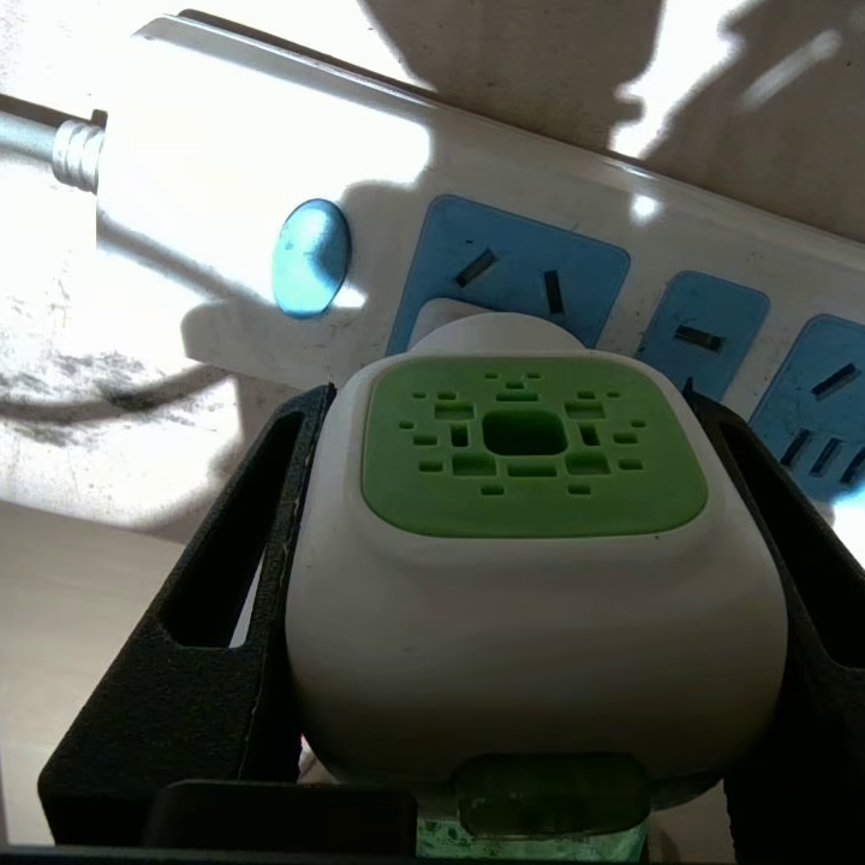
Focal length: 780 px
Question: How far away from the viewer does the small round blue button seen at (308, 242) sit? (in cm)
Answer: Maybe 13.3 cm.

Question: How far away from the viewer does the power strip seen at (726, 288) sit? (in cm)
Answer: Maybe 12.7 cm.

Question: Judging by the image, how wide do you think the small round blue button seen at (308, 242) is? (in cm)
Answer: Approximately 1.3 cm.

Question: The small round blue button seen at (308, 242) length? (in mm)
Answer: 21 mm or so.

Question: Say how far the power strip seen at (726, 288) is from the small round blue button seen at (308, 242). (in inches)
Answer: 2.8 in

